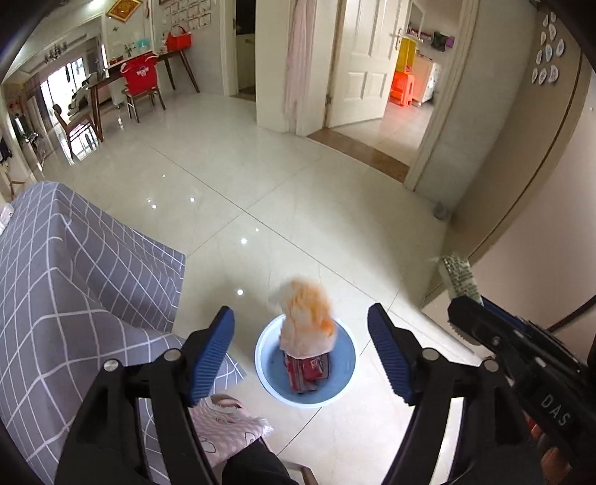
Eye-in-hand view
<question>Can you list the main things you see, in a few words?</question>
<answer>Bin, crumpled wrapper, checked cloth, chairs, table, door, tiled floor</answer>
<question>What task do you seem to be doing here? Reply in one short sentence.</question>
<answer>I seem to be dropping a crumpled wrapper into a bin.</answer>
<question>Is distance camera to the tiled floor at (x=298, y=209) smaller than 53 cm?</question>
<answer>no</answer>
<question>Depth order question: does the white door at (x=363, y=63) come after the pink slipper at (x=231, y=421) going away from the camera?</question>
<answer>yes</answer>
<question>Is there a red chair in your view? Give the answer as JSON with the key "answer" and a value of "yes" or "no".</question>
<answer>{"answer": "yes"}</answer>
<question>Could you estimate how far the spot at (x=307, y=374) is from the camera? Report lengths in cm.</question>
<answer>61 cm</answer>
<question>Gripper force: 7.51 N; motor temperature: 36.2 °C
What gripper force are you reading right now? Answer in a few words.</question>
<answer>7.51 N</answer>
